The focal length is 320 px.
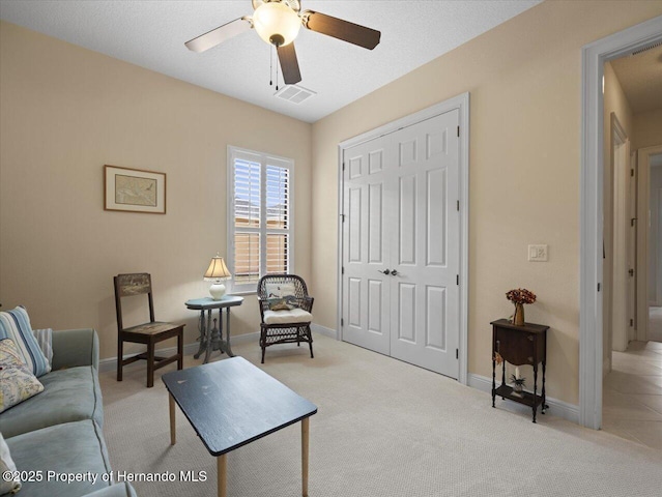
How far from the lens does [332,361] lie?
11.6 feet

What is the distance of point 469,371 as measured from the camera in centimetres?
291

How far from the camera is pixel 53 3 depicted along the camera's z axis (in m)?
2.55

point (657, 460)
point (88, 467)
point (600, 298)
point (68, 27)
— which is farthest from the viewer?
point (68, 27)

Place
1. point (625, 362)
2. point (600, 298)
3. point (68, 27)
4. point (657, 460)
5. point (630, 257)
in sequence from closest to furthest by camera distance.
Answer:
point (657, 460), point (600, 298), point (68, 27), point (625, 362), point (630, 257)

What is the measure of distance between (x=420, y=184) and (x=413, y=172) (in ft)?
0.55

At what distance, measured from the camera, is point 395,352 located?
3.62 meters

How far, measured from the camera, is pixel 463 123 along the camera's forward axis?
9.75 feet

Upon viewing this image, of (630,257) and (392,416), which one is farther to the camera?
(630,257)

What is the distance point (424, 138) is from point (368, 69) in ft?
3.17

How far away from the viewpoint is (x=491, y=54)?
2.79 m

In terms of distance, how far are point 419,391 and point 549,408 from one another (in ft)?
3.15

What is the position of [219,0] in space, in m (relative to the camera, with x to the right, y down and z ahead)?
(-0.86, -1.90, 2.47)

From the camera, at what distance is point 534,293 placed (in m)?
2.53

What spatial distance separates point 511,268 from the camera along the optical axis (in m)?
2.67

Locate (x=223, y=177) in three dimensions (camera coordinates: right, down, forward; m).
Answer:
(-1.37, -0.90, 4.07)

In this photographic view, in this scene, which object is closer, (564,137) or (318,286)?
(564,137)

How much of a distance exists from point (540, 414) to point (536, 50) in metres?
2.81

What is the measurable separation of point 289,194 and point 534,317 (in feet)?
11.1

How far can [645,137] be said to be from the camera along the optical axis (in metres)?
4.07

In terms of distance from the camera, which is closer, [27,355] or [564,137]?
[27,355]

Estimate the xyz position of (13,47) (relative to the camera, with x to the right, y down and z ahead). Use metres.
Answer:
(-2.77, -1.76, 2.81)

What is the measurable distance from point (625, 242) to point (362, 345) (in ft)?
11.1
